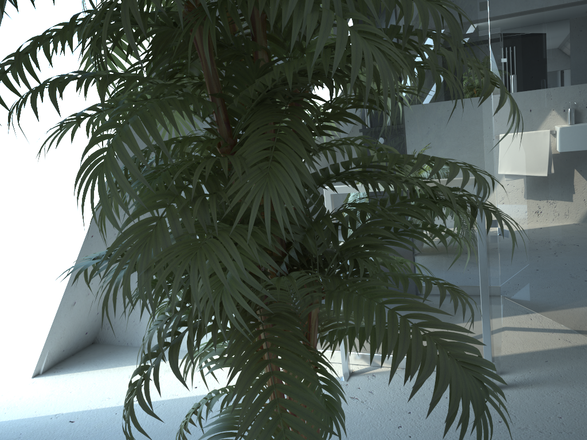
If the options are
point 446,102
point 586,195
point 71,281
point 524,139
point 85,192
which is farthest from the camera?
point 524,139

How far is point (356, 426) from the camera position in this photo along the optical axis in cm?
190

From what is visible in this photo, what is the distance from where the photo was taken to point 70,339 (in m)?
2.76

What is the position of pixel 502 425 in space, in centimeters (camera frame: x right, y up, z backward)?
(74, -73, -180)

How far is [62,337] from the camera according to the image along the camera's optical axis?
8.77 feet

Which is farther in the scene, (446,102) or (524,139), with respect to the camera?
(524,139)

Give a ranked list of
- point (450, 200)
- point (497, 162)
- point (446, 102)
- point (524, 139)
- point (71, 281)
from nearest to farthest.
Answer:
1. point (450, 200)
2. point (446, 102)
3. point (71, 281)
4. point (524, 139)
5. point (497, 162)

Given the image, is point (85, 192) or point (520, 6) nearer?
point (85, 192)

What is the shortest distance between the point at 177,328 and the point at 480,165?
1.43m

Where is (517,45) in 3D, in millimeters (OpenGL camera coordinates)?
(1135, 885, -2578)

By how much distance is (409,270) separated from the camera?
111 cm

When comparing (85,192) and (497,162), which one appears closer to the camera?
(85,192)

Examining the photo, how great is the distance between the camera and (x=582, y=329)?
2421 millimetres

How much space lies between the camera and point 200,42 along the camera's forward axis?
922 mm

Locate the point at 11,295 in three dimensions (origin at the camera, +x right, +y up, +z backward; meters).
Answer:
(-1.43, -0.38, -2.58)

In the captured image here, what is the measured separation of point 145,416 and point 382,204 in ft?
5.28

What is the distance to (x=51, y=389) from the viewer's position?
2492 millimetres

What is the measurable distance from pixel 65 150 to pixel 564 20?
228cm

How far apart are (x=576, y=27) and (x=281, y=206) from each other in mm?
1996

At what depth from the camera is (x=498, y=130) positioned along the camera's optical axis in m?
2.84

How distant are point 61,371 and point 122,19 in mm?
2598

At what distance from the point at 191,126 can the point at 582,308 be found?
2.06 meters

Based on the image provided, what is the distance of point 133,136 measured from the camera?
0.74 m
